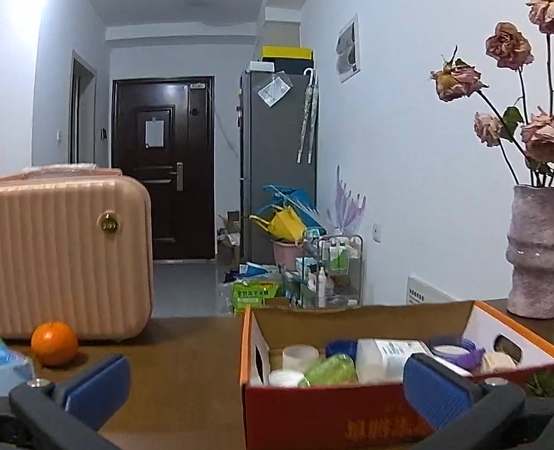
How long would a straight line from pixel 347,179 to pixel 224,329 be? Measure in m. It comes to 1.98 meters.
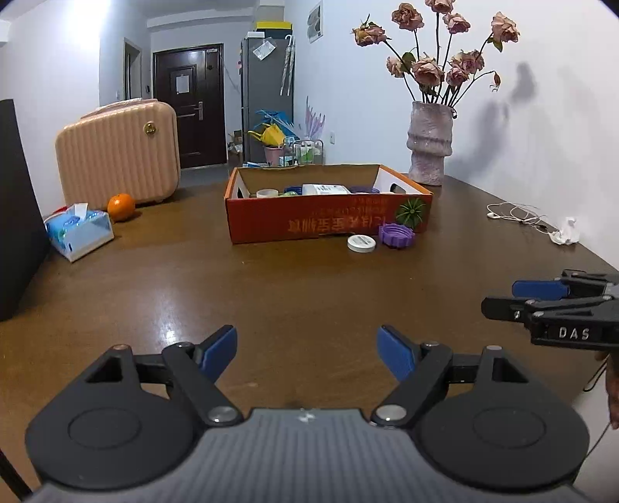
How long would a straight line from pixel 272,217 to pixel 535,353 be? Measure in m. It comes to 0.38 meters.
